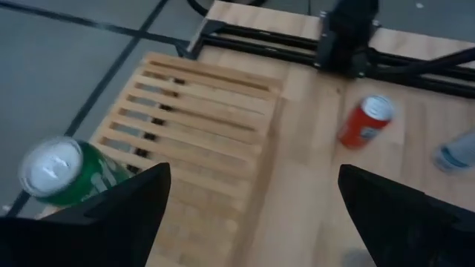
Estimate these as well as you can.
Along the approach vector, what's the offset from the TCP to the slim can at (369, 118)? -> 30 centimetres
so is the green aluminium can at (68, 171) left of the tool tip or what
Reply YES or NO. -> YES
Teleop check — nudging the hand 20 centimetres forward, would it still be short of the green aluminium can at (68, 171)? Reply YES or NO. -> NO
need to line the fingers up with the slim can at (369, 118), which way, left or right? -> right
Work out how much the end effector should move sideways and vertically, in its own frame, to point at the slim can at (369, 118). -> right by 21 centimetres and down by 6 centimetres
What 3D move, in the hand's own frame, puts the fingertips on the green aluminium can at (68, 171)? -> left by 16 centimetres, down by 5 centimetres and forward by 9 centimetres
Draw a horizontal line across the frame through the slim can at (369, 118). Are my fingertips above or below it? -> below
